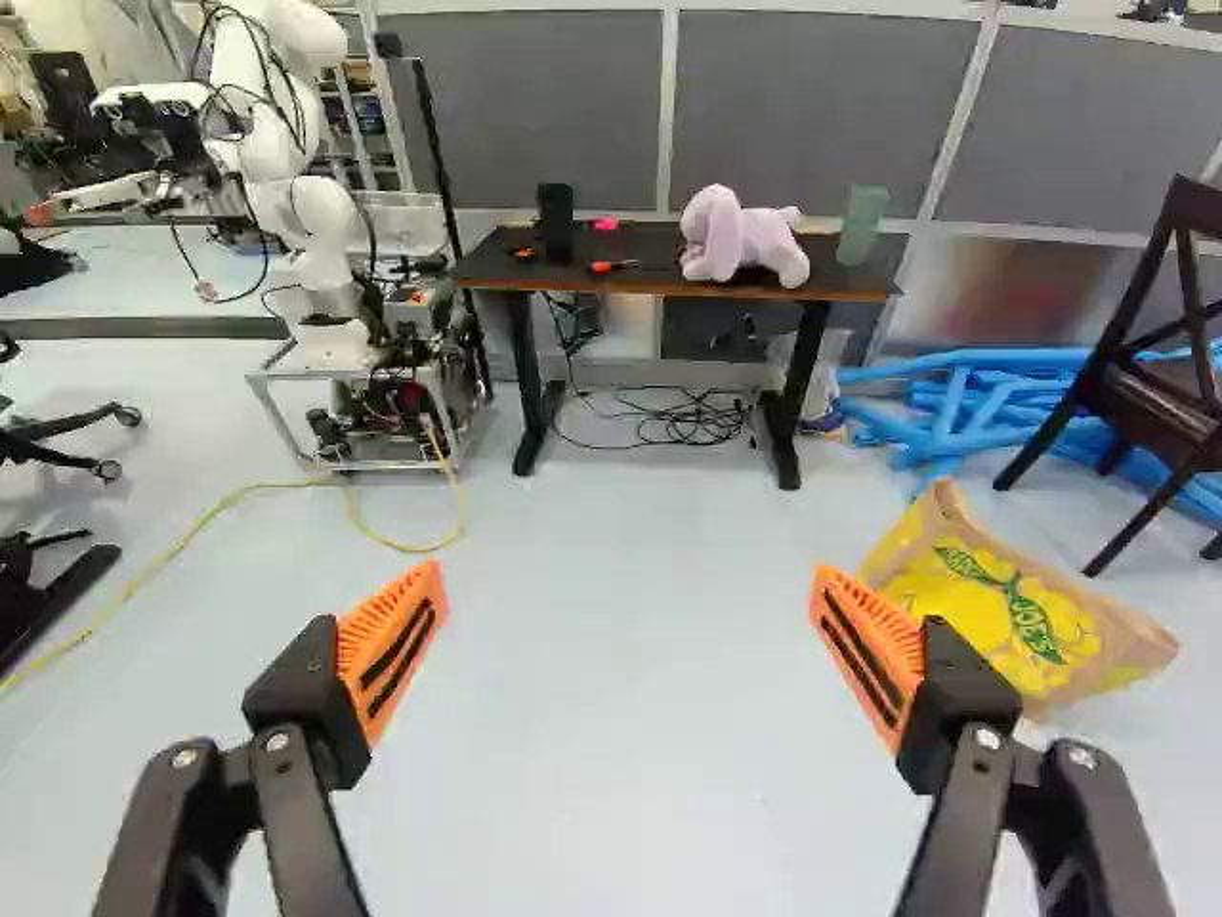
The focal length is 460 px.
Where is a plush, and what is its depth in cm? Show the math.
Pixel: (751, 237)
Opposite edges: (679, 231), (797, 238)
Span in pixels = sqrt((797 - 679)^2 + (238 - 231)^2) = 118 px
Physical span ≈ 26.6 cm
Distance from the camera = focal length * physical span / span in pixels = 460 * 26.6 / 118 = 103.7 cm
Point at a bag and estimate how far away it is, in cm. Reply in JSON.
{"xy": [1032, 621], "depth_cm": 92.1}
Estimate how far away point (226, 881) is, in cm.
9.6
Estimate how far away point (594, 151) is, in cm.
148.0
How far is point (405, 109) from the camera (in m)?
1.347
